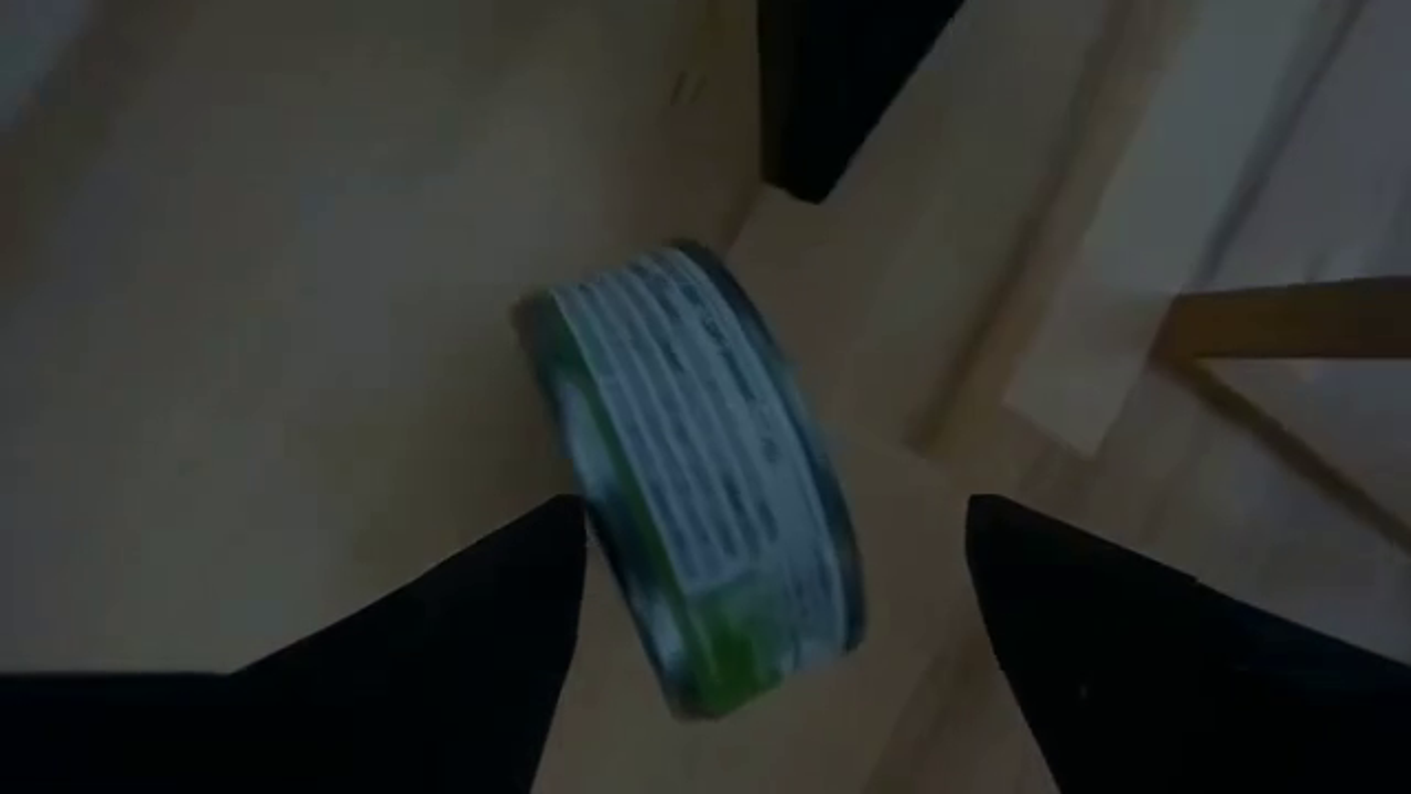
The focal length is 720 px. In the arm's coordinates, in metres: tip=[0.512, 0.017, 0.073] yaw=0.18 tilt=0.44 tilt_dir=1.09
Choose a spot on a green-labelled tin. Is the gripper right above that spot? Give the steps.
Green-labelled tin: pixel (693, 442)
Where the gripper would land: (779, 523)
Error right in the picture ~ -0.016 m
Error up in the picture ~ 0.013 m
Picture right, in the arm's axes = (cos(yaw), sin(yaw)) = (cos(0.18), sin(0.18)) = (0.984, 0.179)
Picture up, in the arm's axes = (-sin(yaw), cos(yaw)) = (-0.179, 0.984)
Move = error right * picture right + error up * picture up = -0.016 * (0.984, 0.179) + 0.013 * (-0.179, 0.984) = (-0.018, 0.010) m
Goal = tip + move = (0.512, 0.017) + (-0.018, 0.010) = (0.494, 0.027) m
Length of the move = sqrt((-0.018)**2 + 0.010**2) = 0.021 m
Lined up (within 0.02 m)? 0.021 >= 0.02, so no
